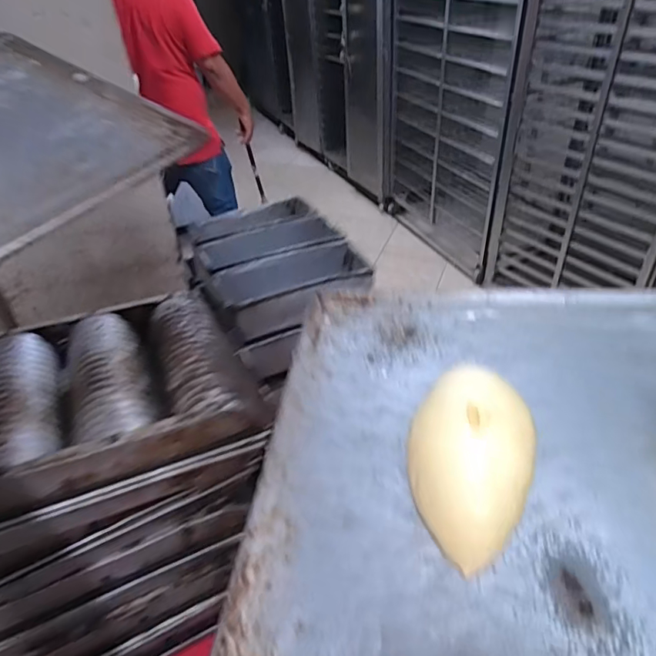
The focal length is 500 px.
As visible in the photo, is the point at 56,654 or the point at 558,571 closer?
the point at 558,571

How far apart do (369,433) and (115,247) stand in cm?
88.9

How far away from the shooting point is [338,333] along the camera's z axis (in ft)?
1.450

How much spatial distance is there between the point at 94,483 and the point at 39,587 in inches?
6.94

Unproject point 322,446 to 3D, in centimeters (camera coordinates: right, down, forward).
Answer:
(-0.4, 8.8, 37.0)

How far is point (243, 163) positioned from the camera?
2.546 metres

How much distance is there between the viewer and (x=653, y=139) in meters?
2.277

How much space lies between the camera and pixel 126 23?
2.012m

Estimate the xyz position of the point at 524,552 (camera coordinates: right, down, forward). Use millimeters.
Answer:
(118, 134, 296)

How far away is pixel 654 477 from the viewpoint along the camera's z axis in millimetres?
311

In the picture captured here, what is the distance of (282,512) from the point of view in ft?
1.119

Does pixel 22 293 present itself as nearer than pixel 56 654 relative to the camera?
No

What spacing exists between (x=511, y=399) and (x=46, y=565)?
1.738 ft

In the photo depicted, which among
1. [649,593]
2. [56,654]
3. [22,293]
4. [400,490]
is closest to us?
[649,593]

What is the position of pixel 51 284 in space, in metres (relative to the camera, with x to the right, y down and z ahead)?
(-0.593, -0.094, 1.065)

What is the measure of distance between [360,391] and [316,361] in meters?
0.049

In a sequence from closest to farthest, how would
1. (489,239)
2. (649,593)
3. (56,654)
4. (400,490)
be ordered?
(649,593), (400,490), (56,654), (489,239)

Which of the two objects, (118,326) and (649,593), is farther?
(118,326)

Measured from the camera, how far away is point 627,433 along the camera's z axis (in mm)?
335

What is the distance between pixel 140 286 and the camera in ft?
3.773

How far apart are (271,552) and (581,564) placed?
0.188 meters

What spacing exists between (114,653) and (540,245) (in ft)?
8.506

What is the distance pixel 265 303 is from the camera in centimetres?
72.9
